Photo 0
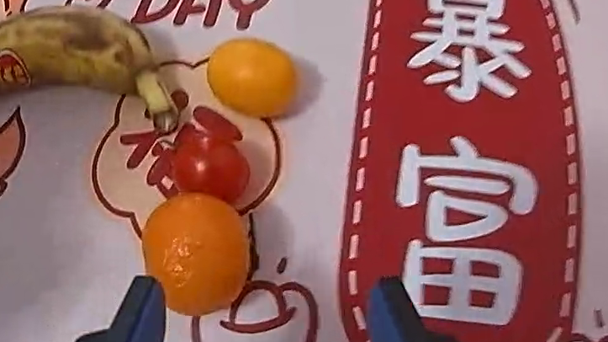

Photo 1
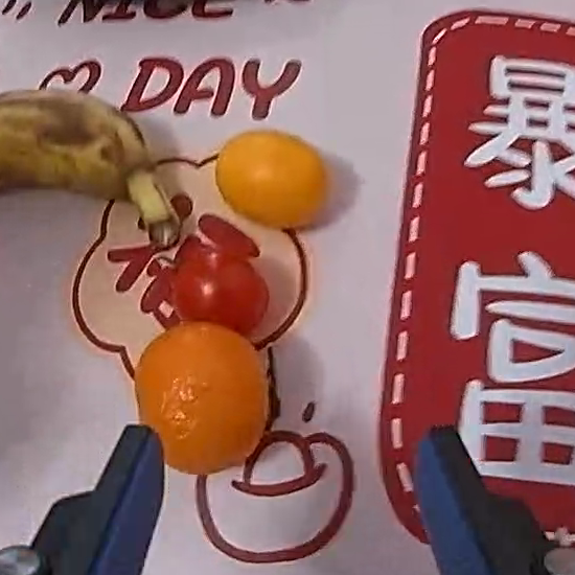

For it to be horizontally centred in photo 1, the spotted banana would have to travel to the right.
